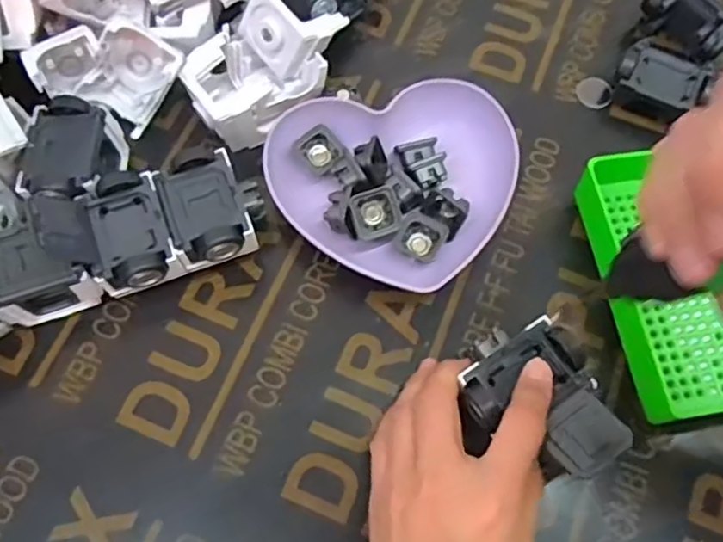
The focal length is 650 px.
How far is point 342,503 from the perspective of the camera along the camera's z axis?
0.33m

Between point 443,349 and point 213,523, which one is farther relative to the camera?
point 443,349

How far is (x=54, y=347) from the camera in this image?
362mm

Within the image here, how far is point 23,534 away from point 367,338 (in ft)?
0.66

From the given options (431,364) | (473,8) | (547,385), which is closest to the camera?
(547,385)

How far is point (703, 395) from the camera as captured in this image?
344 mm

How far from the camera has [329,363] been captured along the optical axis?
14.14 inches

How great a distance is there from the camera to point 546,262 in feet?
1.25

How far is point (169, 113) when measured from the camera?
1.377ft

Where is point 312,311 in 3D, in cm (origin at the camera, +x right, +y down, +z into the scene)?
(-2.8, 2.3, 37.0)

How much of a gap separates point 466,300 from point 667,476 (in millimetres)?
139

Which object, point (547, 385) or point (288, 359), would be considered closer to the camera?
point (547, 385)

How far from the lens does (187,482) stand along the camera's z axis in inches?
13.12

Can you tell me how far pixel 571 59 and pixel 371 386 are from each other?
26.5 centimetres

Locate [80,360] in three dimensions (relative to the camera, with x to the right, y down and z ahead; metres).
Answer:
(-0.156, 0.049, 0.359)

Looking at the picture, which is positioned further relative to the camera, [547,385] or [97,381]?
[97,381]

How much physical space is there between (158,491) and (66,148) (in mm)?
196

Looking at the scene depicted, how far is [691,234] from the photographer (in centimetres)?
18.7

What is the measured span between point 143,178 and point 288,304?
0.348 feet

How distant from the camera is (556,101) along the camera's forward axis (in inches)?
16.88

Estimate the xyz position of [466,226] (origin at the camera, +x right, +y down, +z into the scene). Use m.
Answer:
(0.061, -0.026, 0.380)

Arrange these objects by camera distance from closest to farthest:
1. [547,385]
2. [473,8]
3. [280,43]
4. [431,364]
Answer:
[547,385] → [431,364] → [280,43] → [473,8]

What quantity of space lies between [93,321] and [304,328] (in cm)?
12.0
